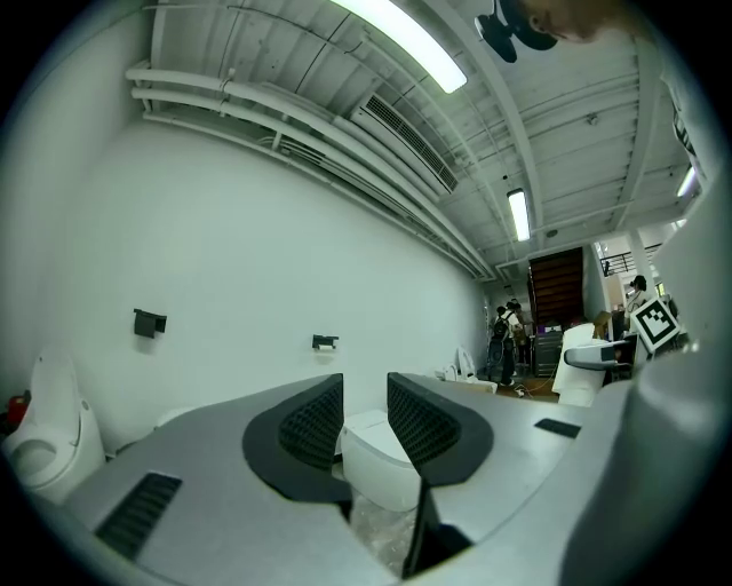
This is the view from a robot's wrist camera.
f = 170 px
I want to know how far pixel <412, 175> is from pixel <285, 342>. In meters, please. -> 1.88 m
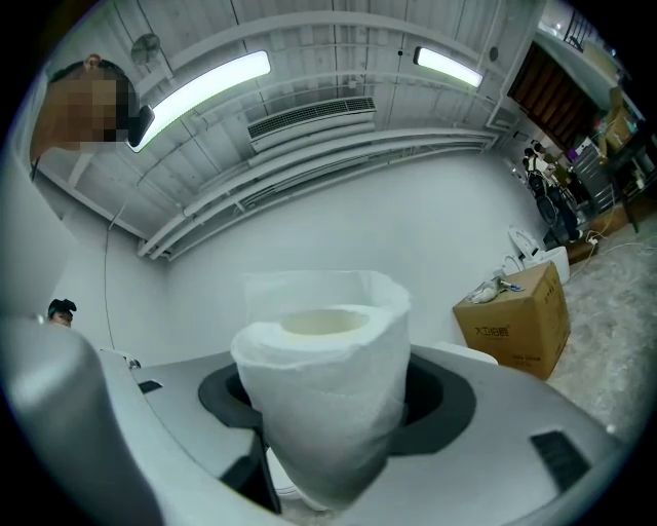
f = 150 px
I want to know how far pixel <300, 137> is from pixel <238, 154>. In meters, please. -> 0.69 m
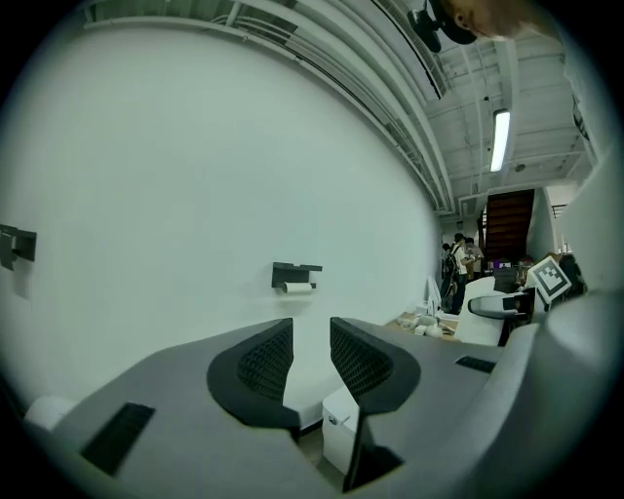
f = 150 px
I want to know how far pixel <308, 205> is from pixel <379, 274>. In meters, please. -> 0.76 m
